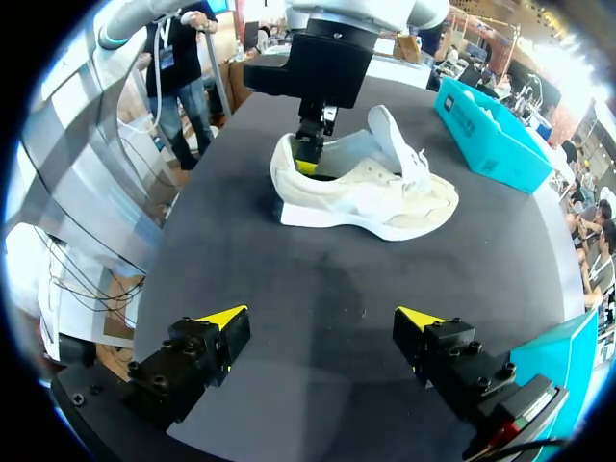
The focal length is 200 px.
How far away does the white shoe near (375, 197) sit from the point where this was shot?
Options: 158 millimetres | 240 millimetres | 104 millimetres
240 millimetres

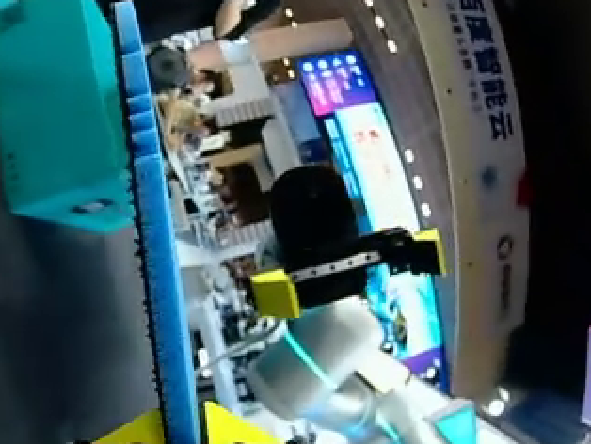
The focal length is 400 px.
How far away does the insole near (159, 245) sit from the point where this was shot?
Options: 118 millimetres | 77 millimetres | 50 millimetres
77 millimetres

